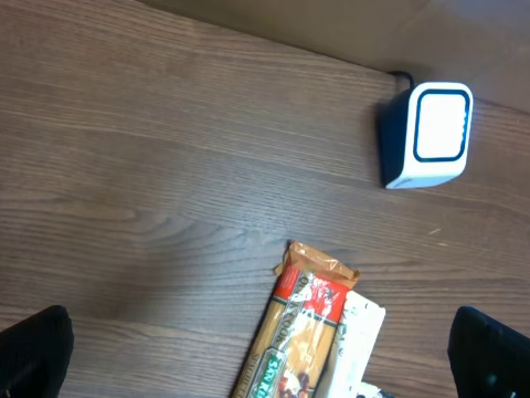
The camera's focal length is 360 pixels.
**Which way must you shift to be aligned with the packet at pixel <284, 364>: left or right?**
right

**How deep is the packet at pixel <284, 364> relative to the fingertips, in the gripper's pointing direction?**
20.8cm

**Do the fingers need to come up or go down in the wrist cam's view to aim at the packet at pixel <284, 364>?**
down

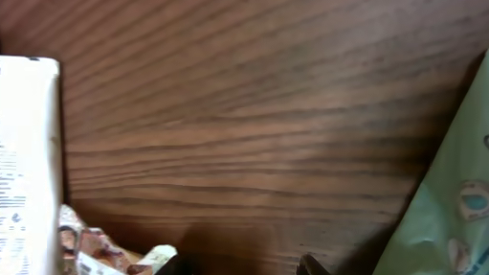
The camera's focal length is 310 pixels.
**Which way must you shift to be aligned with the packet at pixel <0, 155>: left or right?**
left

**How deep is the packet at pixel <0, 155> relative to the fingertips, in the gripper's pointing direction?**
10.2cm

